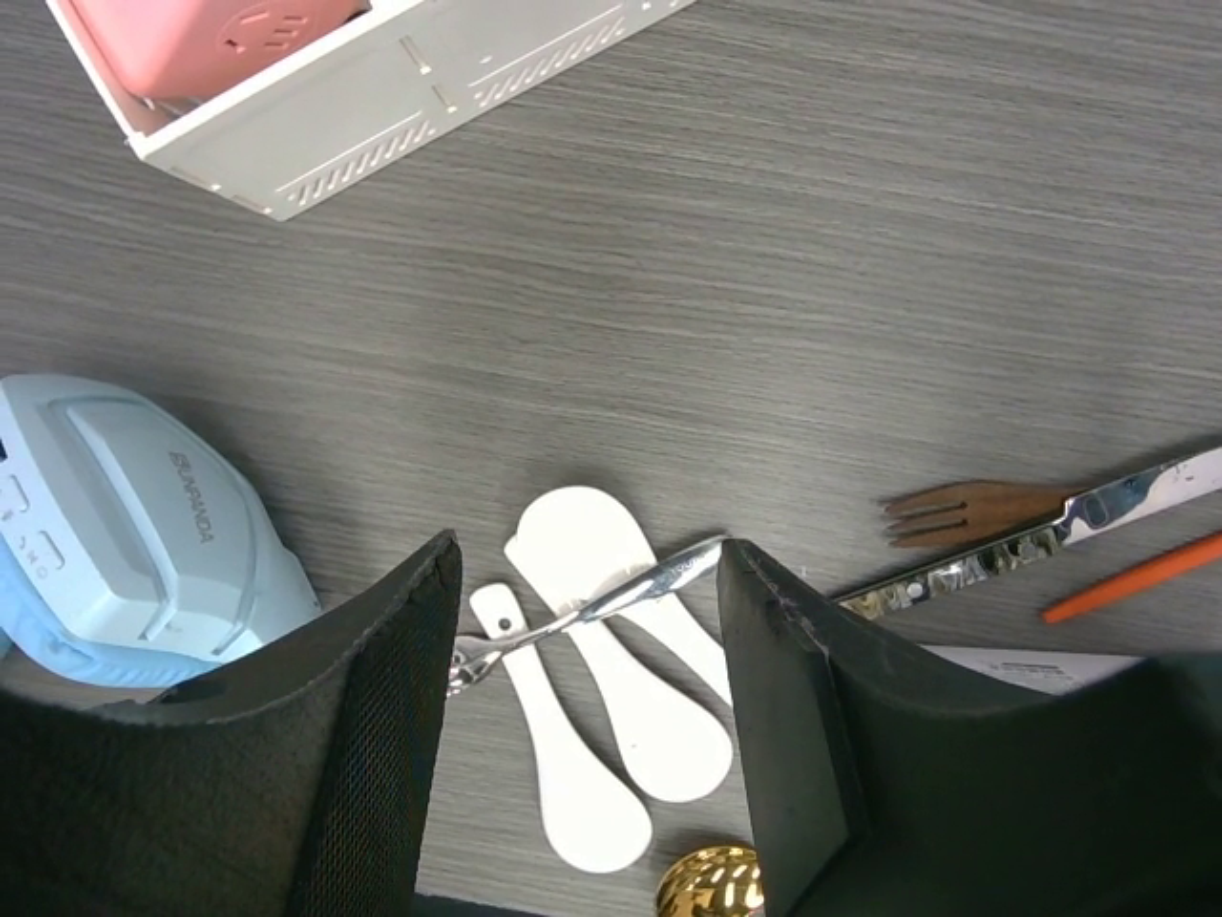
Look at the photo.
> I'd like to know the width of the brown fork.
2.3 cm
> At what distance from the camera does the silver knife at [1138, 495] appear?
29.1 cm
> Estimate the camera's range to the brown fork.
29.9 cm
